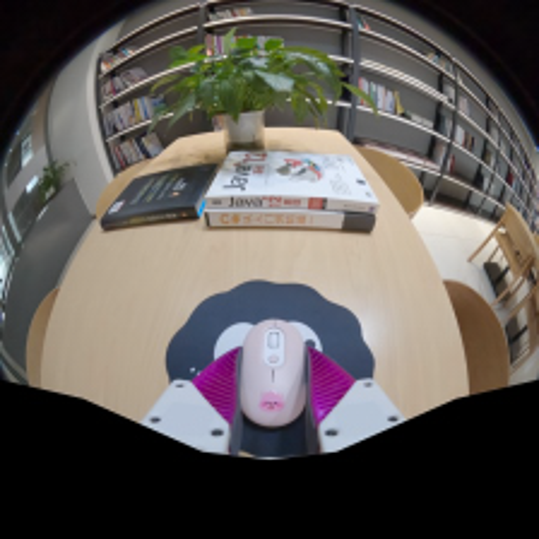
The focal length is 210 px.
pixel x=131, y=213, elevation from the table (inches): 1.2
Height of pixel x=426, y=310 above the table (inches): 0.0
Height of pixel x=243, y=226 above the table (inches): 0.0
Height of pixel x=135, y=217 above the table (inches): 0.8
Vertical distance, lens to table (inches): 8.5
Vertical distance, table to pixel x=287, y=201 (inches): 1.7
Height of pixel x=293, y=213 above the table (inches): 1.0
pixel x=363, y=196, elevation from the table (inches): 2.0
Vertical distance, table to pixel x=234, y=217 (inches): 0.8
